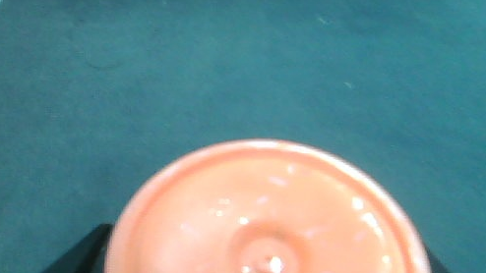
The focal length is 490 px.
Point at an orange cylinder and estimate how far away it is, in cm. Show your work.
Location: (260, 257)
Opposite edges: (107, 256), (425, 256)
Size in the image = 425 − 107 = 318 px
Physical size ≈ 5.6 cm
Distance from the camera = focal length × physical size / size in the image = 490 × 5.6 / 318 = 8.6 cm
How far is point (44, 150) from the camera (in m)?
0.451
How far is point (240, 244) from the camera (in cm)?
8.7
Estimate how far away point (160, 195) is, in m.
0.093
